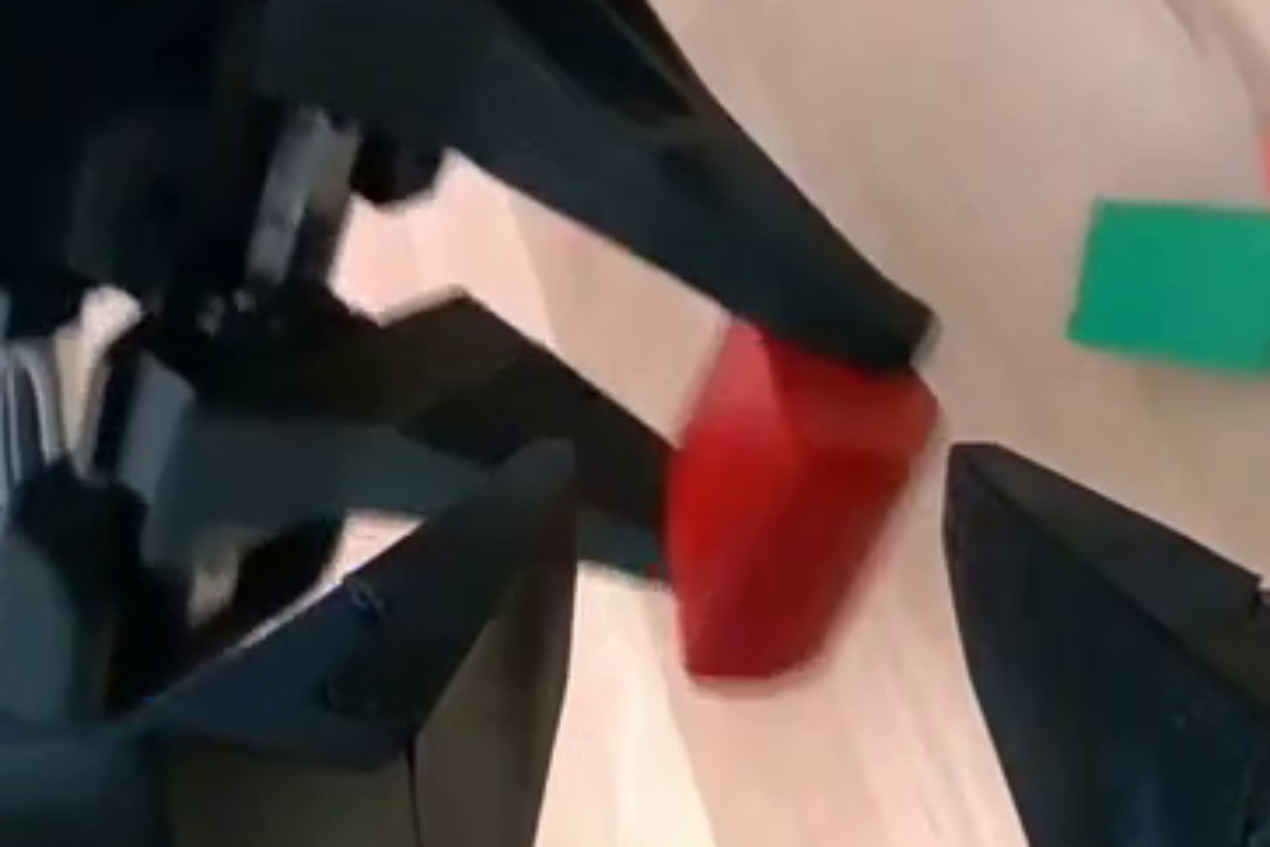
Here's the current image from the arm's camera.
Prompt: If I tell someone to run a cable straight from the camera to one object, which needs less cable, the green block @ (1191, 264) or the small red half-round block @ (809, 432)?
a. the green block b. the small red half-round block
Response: b. the small red half-round block

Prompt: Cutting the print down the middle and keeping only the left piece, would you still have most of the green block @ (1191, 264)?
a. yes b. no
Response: b. no

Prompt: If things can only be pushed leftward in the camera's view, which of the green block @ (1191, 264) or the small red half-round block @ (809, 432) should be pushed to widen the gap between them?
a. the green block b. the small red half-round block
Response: b. the small red half-round block

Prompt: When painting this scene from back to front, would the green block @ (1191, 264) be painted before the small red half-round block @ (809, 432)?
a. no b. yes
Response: b. yes

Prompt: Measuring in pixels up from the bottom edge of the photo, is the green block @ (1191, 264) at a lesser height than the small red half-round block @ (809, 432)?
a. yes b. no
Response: b. no

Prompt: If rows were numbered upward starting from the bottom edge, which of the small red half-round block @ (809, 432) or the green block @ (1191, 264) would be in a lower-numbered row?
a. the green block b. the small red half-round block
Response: b. the small red half-round block

